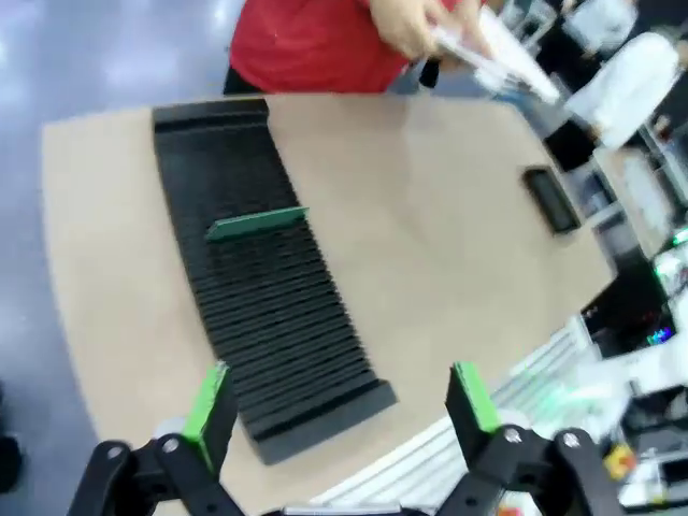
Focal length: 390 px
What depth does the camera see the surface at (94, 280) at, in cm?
39.7
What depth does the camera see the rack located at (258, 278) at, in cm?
47.2
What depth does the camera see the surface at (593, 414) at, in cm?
80.9
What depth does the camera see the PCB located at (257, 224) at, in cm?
47.4
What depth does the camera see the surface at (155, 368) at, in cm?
38.7
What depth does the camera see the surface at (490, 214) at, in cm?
76.4
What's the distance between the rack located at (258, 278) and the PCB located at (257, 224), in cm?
6.8
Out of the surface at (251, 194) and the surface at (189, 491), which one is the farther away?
surface at (251, 194)
